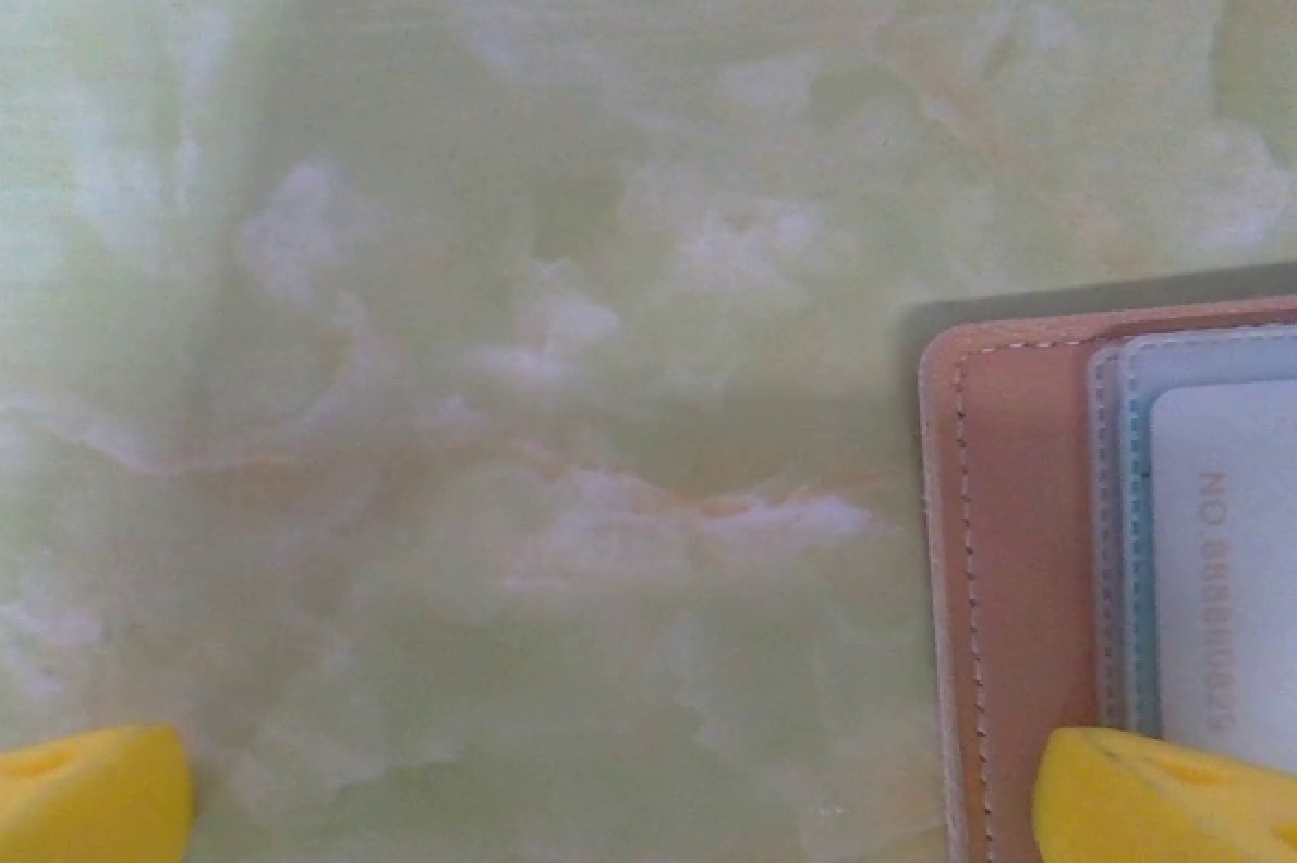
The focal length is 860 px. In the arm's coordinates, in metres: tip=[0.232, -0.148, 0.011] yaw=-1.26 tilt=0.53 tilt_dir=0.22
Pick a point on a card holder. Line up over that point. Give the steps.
Card holder: pixel (1032, 404)
Going straight down, the gripper lands at: (609, 714)
Error right in the image ≈ 0.047 m
Error up in the image ≈ 0.035 m
Image right, in the arm's axes = (cos(yaw), sin(yaw)) = (cos(-1.26), sin(-1.26)) = (0.306, -0.952)
Image up, in the arm's axes = (-sin(yaw), cos(yaw)) = (0.952, 0.306)
Move = error right × image right + error up × image up = 0.047 × (0.306, -0.952) + 0.035 × (0.952, 0.306) = (0.048, -0.034) m
Goal = tip + move = (0.232, -0.148) + (0.048, -0.034) = (0.280, -0.182) m
Distance to move = √(0.048² + (-0.034)²) = 0.059 m
Lined up before moving (within 0.02 m)? 0.059 ≥ 0.02, so no
